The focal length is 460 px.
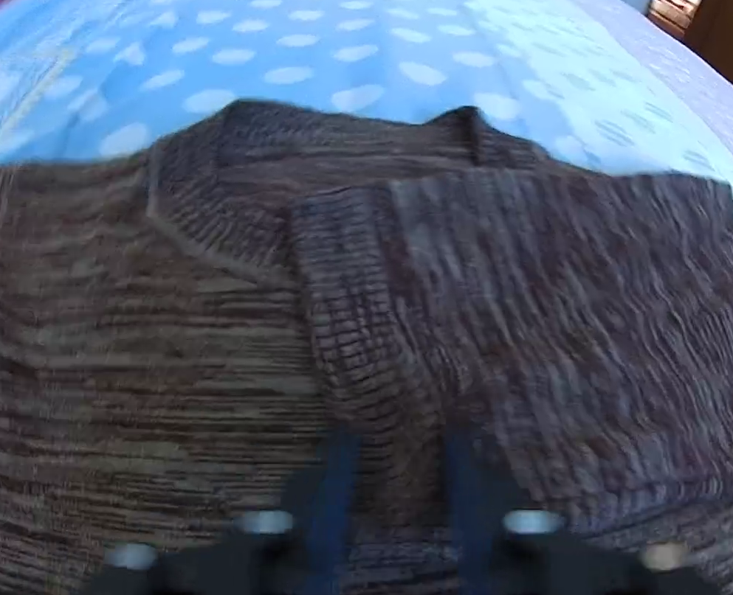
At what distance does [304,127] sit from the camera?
204 mm

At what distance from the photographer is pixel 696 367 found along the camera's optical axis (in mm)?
139

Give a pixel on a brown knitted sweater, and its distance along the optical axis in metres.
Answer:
[131,352], 0.131 metres

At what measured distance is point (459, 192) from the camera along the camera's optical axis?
0.170 meters

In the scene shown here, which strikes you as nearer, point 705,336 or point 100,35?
point 705,336

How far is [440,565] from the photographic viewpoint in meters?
0.099

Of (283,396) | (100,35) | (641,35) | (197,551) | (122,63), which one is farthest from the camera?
(641,35)

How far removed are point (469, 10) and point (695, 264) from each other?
38.1 cm

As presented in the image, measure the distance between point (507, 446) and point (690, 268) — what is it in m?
0.130

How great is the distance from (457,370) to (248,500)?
0.070 meters

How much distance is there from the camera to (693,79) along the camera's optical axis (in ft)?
1.533

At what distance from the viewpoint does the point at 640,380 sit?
0.132 m

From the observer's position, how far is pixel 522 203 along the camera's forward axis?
170mm

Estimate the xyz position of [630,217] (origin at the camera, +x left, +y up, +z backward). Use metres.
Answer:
(-0.117, 0.037, -0.175)

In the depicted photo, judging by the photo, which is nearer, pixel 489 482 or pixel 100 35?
pixel 489 482

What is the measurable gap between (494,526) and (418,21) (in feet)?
1.336

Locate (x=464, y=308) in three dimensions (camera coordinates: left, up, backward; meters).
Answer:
(-0.031, -0.003, -0.141)

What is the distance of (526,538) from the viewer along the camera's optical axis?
0.223 feet
